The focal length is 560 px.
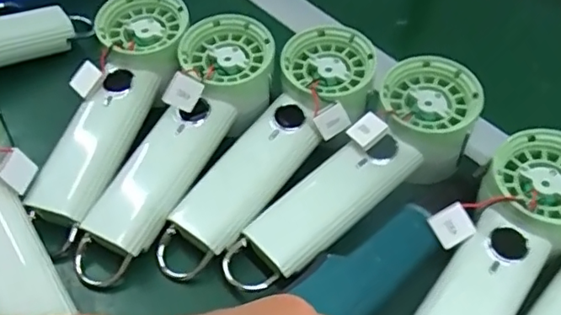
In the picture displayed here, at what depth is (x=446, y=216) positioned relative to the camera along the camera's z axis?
31.9 centimetres

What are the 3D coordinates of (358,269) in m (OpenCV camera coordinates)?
(0.043, 0.061, 0.311)

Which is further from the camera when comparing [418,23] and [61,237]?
[418,23]

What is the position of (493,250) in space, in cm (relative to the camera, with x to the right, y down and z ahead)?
(11.6, 5.1, 30.7)

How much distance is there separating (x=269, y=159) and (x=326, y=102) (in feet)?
0.168

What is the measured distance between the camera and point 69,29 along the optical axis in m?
0.446

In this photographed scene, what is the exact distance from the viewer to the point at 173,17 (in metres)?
0.403

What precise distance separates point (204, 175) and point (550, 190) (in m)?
0.204

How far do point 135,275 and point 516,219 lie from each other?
221 millimetres

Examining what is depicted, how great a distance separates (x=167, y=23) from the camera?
401 millimetres

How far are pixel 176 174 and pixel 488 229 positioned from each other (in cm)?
18.5

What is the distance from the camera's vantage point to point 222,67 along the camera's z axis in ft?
1.238

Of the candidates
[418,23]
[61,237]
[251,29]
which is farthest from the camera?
[418,23]

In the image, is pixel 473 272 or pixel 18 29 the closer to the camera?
pixel 473 272

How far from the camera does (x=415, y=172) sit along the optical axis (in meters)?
0.370

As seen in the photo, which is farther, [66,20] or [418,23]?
[418,23]

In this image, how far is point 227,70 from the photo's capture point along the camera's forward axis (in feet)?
1.237

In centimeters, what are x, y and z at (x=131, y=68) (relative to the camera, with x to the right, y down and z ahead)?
(-10.1, -6.0, 38.4)

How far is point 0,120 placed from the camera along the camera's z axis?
0.346 metres

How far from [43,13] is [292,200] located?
25.9cm

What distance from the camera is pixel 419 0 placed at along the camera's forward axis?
0.883 meters

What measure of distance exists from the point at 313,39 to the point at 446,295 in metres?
0.188

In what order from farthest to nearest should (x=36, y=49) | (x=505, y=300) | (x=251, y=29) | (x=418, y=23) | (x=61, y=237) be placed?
(x=418, y=23) > (x=36, y=49) > (x=251, y=29) > (x=61, y=237) > (x=505, y=300)
